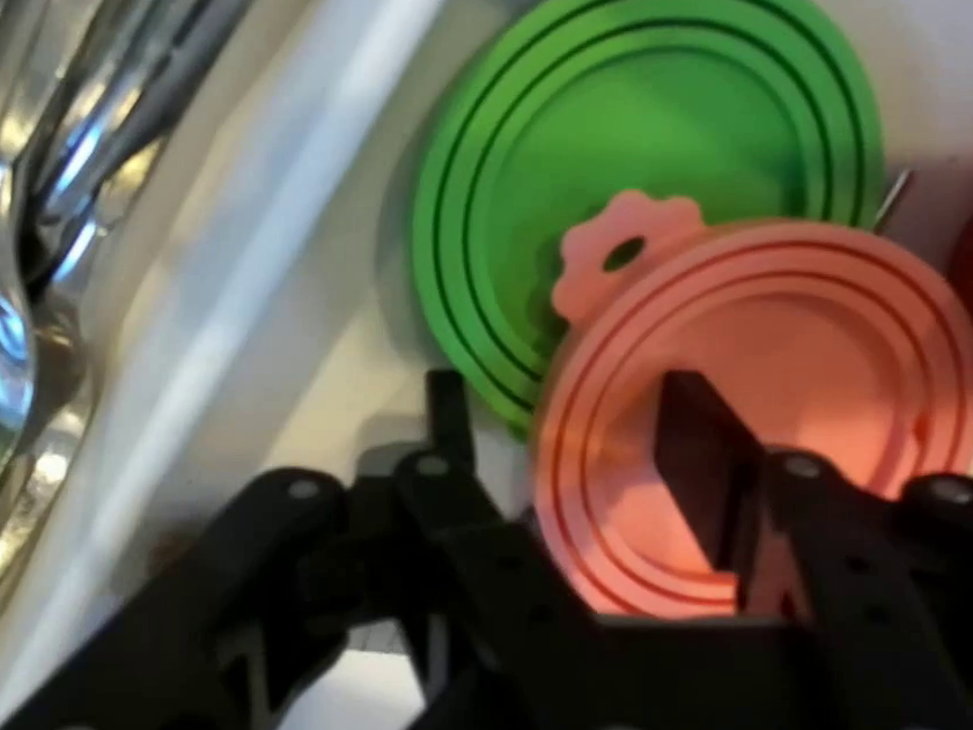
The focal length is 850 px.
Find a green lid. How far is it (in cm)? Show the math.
Position in the image: (665, 86)
Opposite edges: (418, 284), (837, 34)
Size in the image = sqrt((837 - 418)^2 + (284 - 34)^2) = 488 px
Physical size ≈ 8.1 cm
Depth = focal length * physical size / size in the image = 850 * 8.1 / 488 = 14.1 cm
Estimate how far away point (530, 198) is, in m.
0.15
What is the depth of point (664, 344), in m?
0.15
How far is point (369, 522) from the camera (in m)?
0.12
